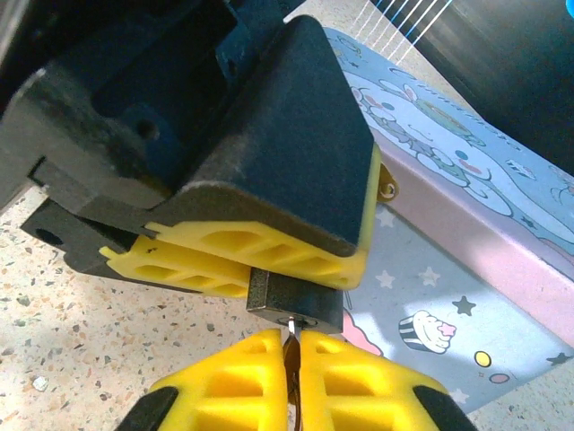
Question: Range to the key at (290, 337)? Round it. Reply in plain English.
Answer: The estimated depth of the key at (290, 337) from the camera is 9 cm.

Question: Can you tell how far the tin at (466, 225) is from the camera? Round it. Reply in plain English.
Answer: Along the camera's viewing axis, the tin at (466, 225) is 10 cm out.

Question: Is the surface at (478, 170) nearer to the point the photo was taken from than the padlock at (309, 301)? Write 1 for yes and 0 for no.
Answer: 0

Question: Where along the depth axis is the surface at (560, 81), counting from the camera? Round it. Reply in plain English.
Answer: The surface at (560, 81) is at a depth of 47 cm.

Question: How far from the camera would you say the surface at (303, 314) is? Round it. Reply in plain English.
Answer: The camera's distance to the surface at (303, 314) comes out to 8 cm.

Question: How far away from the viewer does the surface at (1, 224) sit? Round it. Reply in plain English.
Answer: Measured from the camera, the surface at (1, 224) is 14 cm away.

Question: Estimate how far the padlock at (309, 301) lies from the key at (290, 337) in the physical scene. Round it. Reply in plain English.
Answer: From the key at (290, 337) to the padlock at (309, 301) it is 1 cm.

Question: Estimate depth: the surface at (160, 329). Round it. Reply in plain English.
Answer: In camera coordinates, the surface at (160, 329) has a depth of 14 cm.

